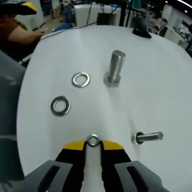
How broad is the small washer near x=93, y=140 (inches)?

0.8 inches

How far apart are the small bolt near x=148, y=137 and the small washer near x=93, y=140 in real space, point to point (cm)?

7.9 centimeters

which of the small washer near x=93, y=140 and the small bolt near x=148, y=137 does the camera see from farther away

the small washer

